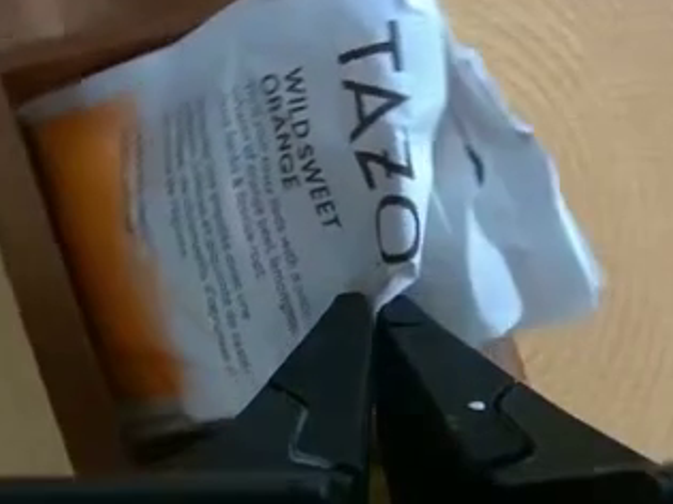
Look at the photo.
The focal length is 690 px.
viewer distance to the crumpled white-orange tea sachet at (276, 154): 0.12 m
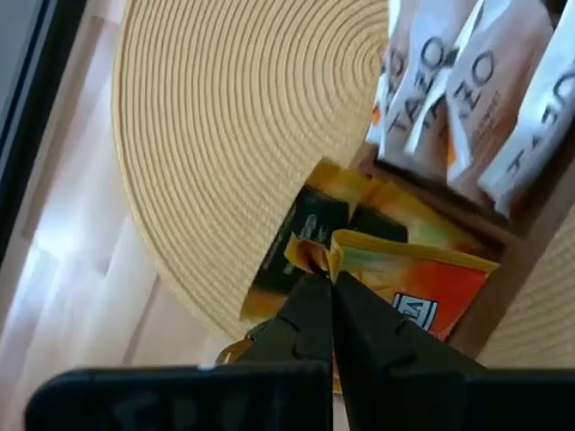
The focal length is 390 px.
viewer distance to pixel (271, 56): 0.23 m
